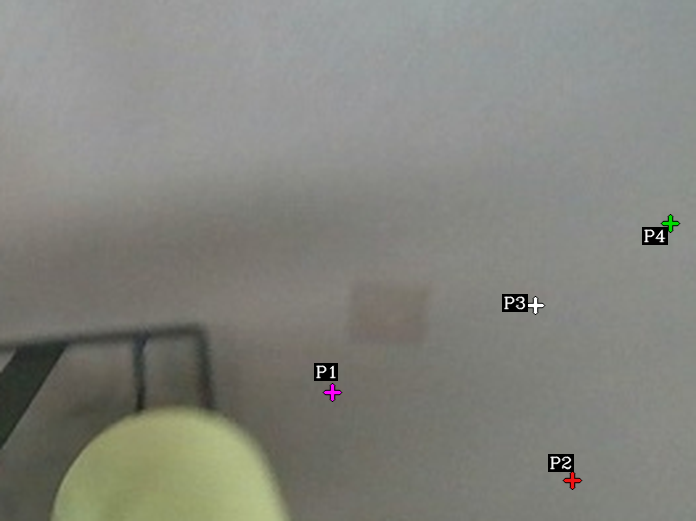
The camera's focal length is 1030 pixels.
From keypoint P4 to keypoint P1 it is 15 centimeters.
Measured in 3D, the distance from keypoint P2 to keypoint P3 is 7 centimeters.
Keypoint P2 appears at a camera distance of 43 centimeters.
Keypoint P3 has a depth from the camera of 42 centimeters.
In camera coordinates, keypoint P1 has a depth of 42 centimeters.
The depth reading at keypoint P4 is 42 centimeters.
